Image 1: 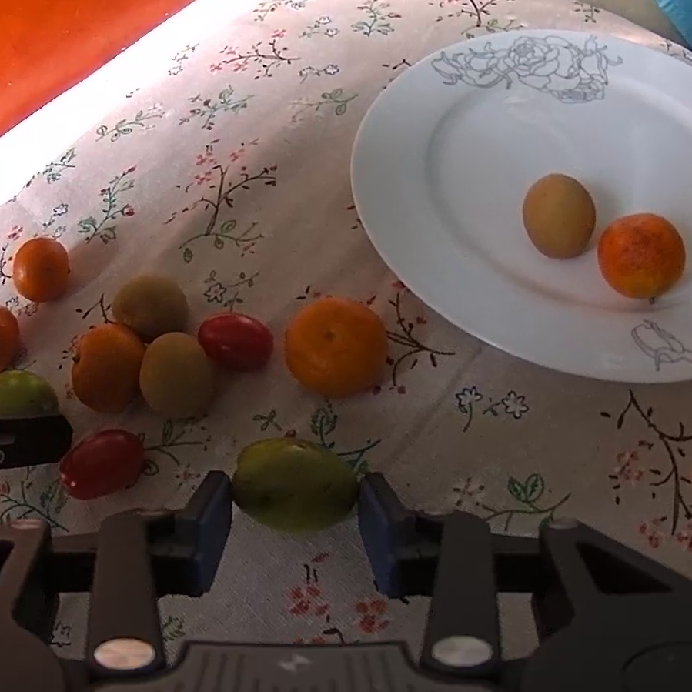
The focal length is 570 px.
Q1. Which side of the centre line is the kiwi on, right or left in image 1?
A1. left

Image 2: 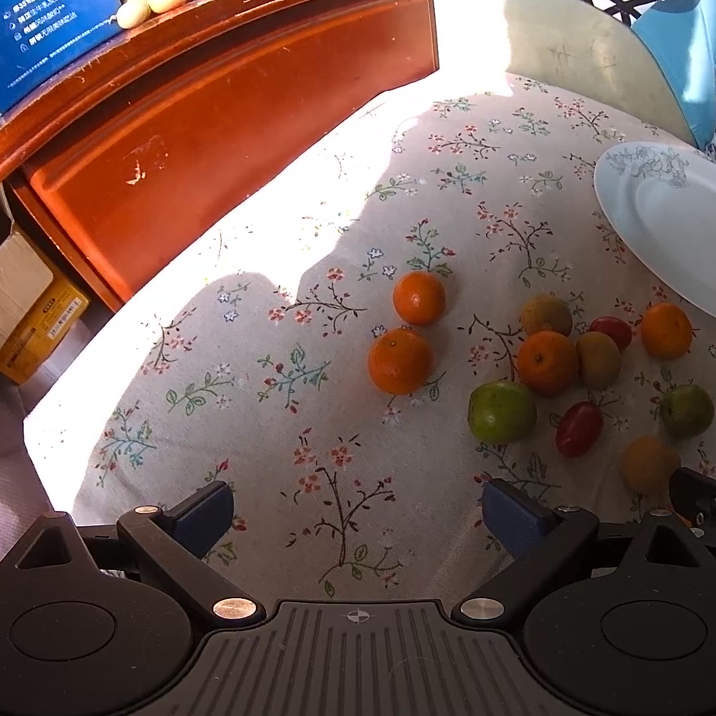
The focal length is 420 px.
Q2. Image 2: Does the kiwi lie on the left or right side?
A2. right

